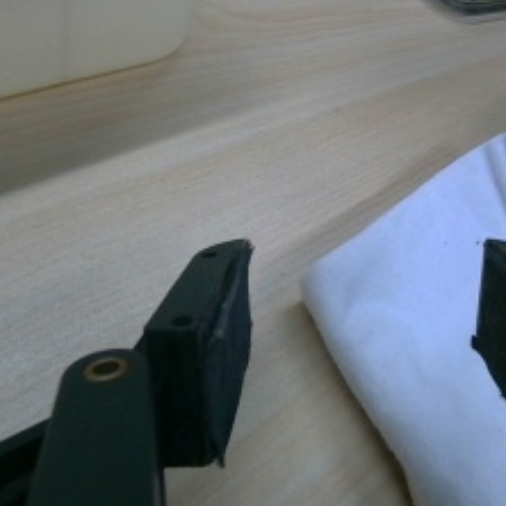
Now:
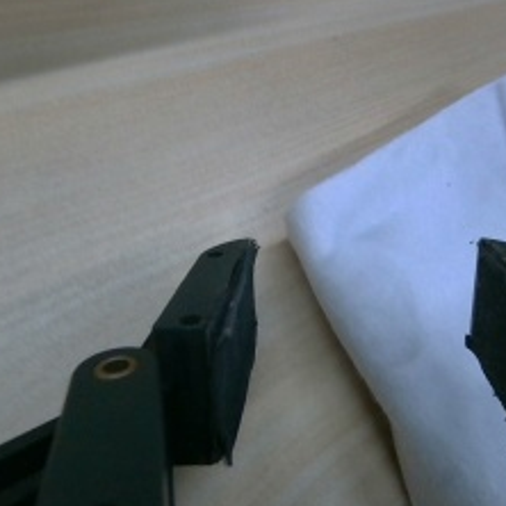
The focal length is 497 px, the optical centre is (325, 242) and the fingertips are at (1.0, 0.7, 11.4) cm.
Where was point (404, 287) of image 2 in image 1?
[409, 341]
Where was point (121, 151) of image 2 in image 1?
[154, 231]
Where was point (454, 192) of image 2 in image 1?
[451, 250]
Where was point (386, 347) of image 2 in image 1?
[394, 400]
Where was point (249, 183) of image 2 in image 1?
[266, 252]
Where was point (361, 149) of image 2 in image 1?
[366, 211]
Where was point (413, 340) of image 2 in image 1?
[419, 391]
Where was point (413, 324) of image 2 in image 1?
[418, 376]
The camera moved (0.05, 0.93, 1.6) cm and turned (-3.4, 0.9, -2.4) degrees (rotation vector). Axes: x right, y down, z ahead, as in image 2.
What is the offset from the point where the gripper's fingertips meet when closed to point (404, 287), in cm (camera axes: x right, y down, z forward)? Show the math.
Same point in image 1: (409, 341)
Lens distortion: small
Without the rotation = (409, 341) rotated by (3.4, -0.9, 2.4) degrees = (397, 314)
Parallax in y = 314 - 287 = 27 px
Pixels from centre = 314 - 242 = 72 px
Depth = (focal length * move down - pixels from centre * move ahead) / parallax = (497 * 0.93 - 72 * 1.6) / 27 = (462.21 - 115.2) / 27 = 347.01 / 27 = 12.9 cm
Right of the camera = (x - centre x) * depth / focal length = (404 - 325) * 12.9 / 497 = 2.1 cm
Down from the camera = (y - centre y) * depth / focal length = (287 - 242) * 12.9 / 497 = 1.2 cm
From the fingertips = (right, down, depth) - fingertips = (2.1, 1.2, 12.9) - (1.0, 0.7, 11.4) = (1.1, 0.5, 1.5) cm
Would closing now pinch that exact spot? maybe
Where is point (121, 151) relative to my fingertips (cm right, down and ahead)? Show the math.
Same point in image 1: (154, 231)
Lens distortion: small
Without the rotation = (154, 231) rotated by (3.4, -0.9, 2.4) degrees = (146, 194)
Parallax in y = 194 - 151 = 43 px
Pixels from centre = 194 - 242 = -48 px
Depth = (focal length * move down - pixels from centre * move ahead) / parallax = (497 * 0.93 - (-48) * 1.6) / 43 = (462.21 - (-76.8)) / 43 = 539.01 / 43 = 12.5 cm
Right of the camera = (x - centre x) * depth / focal length = (121 - 325) * 12.5 / 497 = -5.1 cm
Down from the camera = (y - centre y) * depth / focal length = (151 - 242) * 12.5 / 497 = -2.3 cm
From the fingertips = (right, down, depth) - fingertips = (-5.1, -2.3, 12.5) - (1.0, 0.7, 11.4) = (-6.1, -3.0, 1.1) cm
Would closing now pinch that exact spot? no
